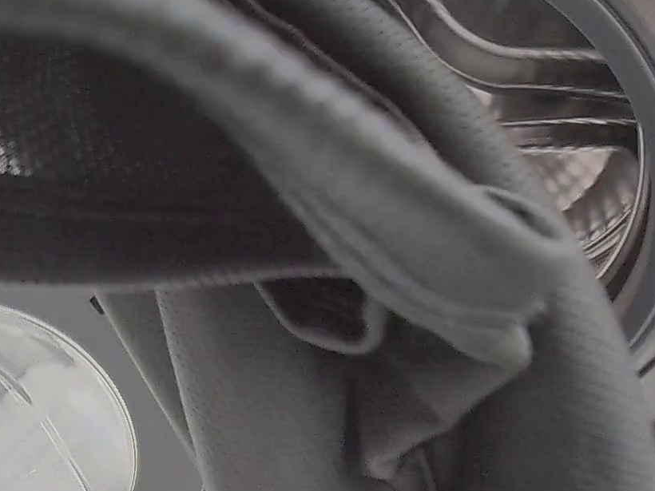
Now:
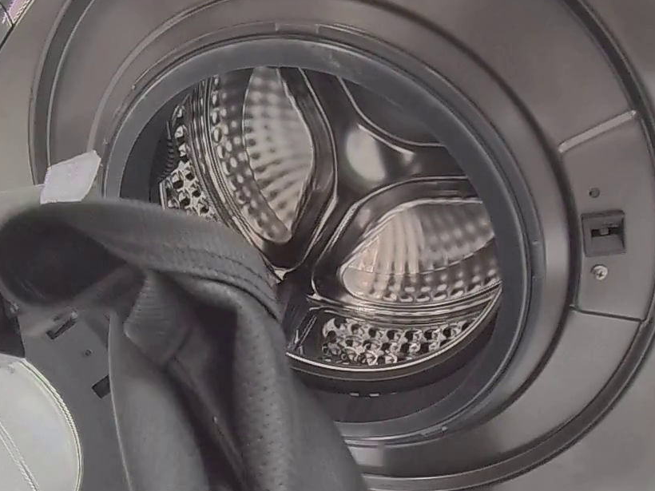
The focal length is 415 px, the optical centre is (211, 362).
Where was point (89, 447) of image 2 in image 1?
[143, 437]
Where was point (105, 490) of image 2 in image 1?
[163, 487]
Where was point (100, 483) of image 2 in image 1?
[157, 479]
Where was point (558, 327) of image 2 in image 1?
out of view
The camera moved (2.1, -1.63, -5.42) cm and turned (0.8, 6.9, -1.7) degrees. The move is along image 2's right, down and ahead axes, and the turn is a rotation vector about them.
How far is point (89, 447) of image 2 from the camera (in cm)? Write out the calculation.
Same point in image 1: (143, 437)
Lens distortion: small
With the camera's turn undone = (143, 437) rotated by (-0.8, -6.9, 1.7) degrees = (88, 442)
Disparity in y = 442 − 447 = -5 px, too small to triangulate
Estimated depth ≈ 41.5 cm
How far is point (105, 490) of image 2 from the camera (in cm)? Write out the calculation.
Same point in image 1: (163, 487)
Lens distortion: small
With the camera's turn undone = (163, 487) rotated by (-0.8, -6.9, 1.7) degrees = (107, 494)
Disparity in y = 494 − 490 = 4 px, too small to triangulate
Estimated depth ≈ 43.3 cm
